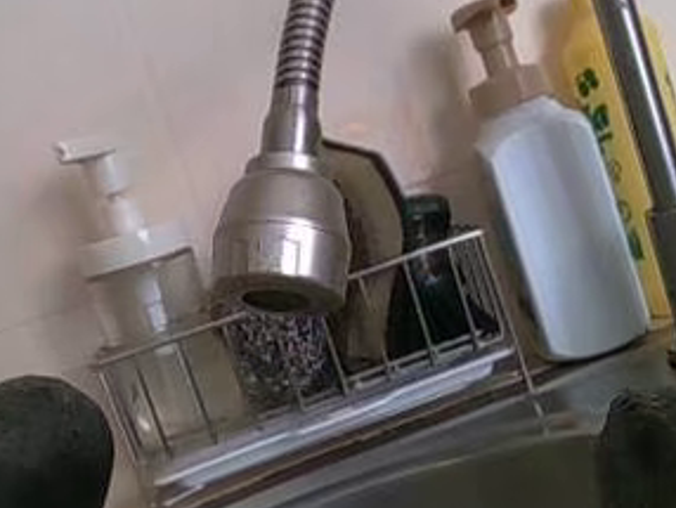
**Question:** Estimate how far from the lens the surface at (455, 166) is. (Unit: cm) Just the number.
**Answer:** 54.3

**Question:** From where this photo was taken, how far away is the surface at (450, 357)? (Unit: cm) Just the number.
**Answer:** 47.3

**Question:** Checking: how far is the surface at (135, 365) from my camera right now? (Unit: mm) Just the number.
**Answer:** 463

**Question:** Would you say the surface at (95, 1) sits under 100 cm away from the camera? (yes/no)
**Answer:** yes

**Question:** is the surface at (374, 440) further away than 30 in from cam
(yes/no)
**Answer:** no

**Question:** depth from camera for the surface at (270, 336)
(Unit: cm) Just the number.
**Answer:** 46.8

